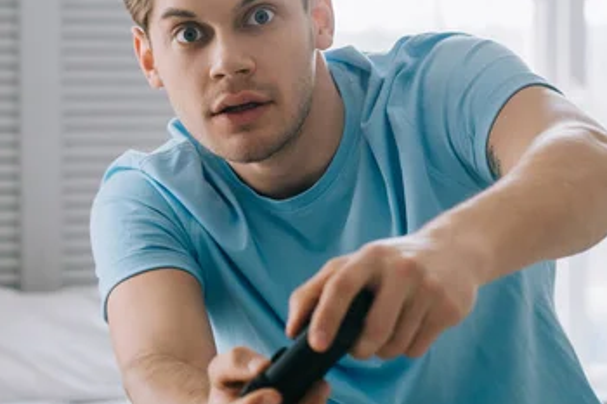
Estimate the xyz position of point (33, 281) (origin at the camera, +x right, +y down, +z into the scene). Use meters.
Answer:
(-0.61, 0.18, 3.01)

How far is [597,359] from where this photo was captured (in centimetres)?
365

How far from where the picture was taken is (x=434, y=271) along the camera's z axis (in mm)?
913

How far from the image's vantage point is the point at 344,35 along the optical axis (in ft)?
11.1

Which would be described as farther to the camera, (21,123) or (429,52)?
(21,123)

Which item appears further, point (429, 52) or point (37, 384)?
point (37, 384)

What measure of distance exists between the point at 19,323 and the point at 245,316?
129 centimetres

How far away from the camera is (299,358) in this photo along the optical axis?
0.90 meters

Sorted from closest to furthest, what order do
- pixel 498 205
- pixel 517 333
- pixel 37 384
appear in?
pixel 498 205
pixel 517 333
pixel 37 384

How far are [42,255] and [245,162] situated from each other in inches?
65.8

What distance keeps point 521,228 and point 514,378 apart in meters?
0.40

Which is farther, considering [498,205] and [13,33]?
[13,33]

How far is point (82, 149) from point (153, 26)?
1.58 m

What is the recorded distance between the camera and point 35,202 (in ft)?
9.83

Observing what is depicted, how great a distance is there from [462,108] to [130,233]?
374mm

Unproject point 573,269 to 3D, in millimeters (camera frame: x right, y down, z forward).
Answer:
(694, 174, 3511)

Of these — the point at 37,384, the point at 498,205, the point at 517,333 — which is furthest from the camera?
the point at 37,384

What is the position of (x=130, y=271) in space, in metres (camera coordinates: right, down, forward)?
(-0.18, 0.07, 1.38)

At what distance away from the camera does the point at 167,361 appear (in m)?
1.25

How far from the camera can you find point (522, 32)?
11.7ft

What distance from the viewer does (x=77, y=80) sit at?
3.04 m

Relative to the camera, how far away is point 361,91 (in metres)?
1.57

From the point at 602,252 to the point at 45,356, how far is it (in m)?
1.66
